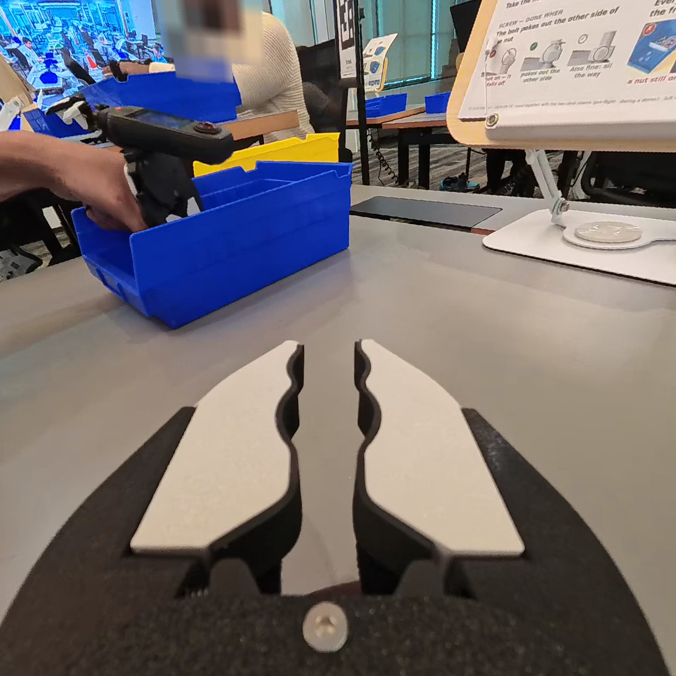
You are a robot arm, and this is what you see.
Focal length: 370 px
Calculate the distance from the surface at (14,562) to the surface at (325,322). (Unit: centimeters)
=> approx. 27.6 cm
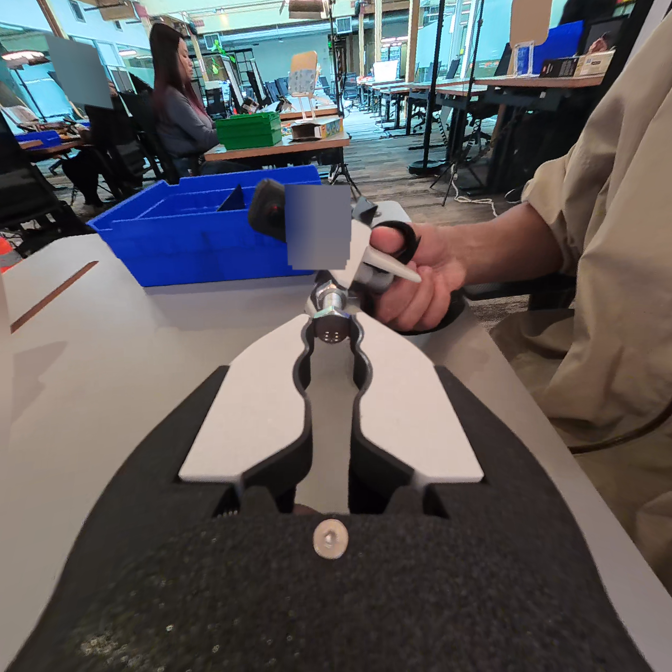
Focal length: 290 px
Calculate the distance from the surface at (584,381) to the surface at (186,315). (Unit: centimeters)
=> approx. 44.1 cm
